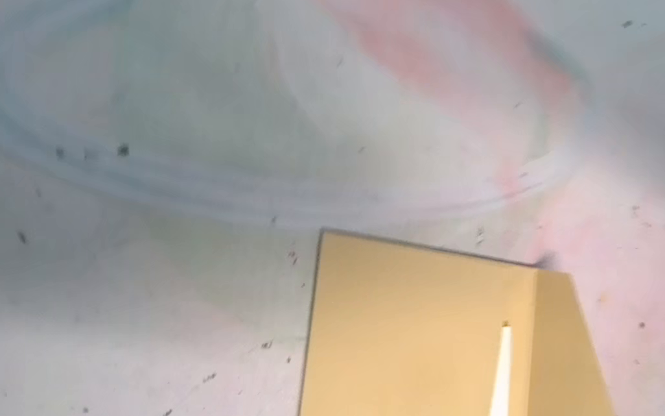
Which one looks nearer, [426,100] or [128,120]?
[128,120]

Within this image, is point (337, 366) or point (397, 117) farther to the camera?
point (397, 117)

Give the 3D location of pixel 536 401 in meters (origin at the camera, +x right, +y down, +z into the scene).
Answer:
(0.102, 0.090, 0.195)

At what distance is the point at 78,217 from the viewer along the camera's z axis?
175mm

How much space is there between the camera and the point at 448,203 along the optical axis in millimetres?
205

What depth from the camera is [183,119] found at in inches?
7.37

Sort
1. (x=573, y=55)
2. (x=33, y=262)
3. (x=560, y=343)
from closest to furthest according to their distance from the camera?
(x=33, y=262) < (x=560, y=343) < (x=573, y=55)

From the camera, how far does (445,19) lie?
0.219 meters

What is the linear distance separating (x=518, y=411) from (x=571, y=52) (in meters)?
0.188

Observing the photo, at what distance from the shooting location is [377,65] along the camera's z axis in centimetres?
20.8

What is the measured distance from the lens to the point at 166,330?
6.85 inches

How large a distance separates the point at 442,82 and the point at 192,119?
113 mm

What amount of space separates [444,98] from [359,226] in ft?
0.245

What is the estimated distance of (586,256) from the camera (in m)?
0.218

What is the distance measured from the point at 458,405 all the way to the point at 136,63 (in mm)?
187

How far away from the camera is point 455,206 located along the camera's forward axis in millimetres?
205

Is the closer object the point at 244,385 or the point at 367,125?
the point at 244,385

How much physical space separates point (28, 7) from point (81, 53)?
2.0 cm

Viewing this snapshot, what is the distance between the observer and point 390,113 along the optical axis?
206 mm

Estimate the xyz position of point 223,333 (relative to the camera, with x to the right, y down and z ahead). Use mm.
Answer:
(-39, 46, 177)

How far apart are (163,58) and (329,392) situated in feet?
0.454

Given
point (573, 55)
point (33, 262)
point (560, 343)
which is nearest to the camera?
point (33, 262)

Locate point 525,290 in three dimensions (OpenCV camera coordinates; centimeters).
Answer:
(10.0, 4.0, 20.6)
